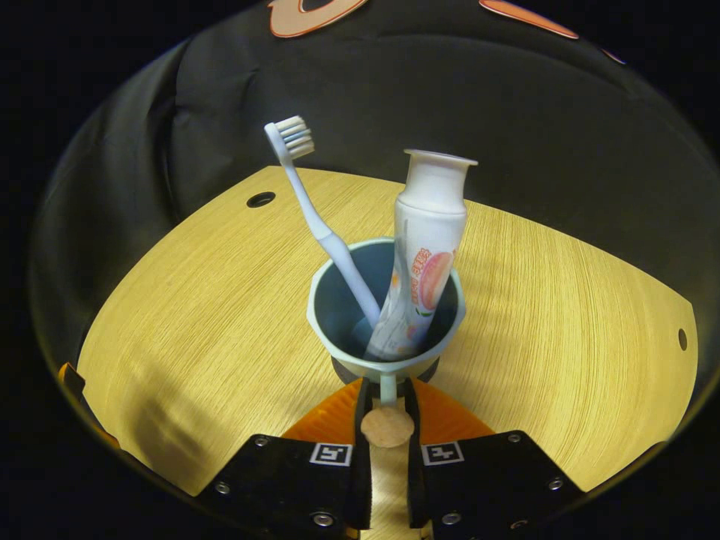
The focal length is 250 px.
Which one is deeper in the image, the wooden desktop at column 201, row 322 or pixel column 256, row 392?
Between pixel column 256, row 392 and the wooden desktop at column 201, row 322, the greater distance from the camera belongs to the wooden desktop at column 201, row 322.

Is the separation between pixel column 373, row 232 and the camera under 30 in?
Yes

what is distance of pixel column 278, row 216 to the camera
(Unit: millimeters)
Pixel column 278, row 216 sits 352 mm from the camera.

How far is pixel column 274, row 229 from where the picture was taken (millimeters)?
Looking through the camera, pixel column 274, row 229 is about 328 mm away.

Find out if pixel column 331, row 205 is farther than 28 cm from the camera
Yes

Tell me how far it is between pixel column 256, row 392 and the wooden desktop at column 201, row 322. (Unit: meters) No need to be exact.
The estimated distance from the wooden desktop at column 201, row 322 to pixel column 256, row 392 is 0.12 m.

